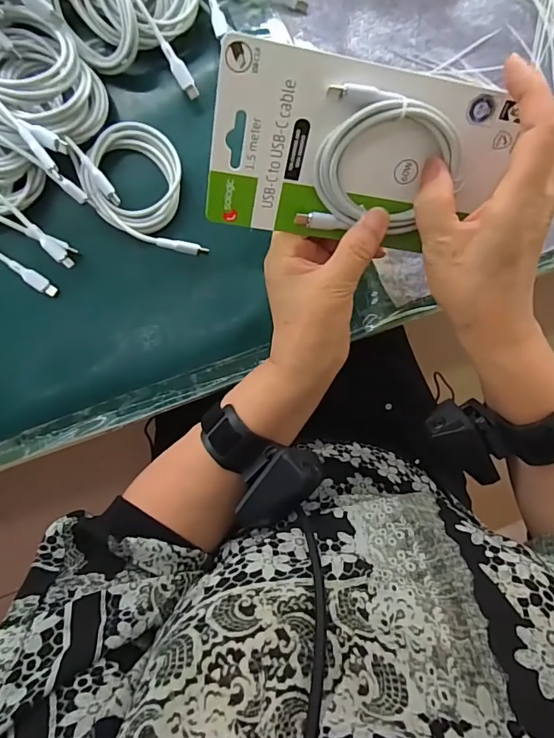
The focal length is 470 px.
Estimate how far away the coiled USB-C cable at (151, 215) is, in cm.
36.3
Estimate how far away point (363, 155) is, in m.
0.269
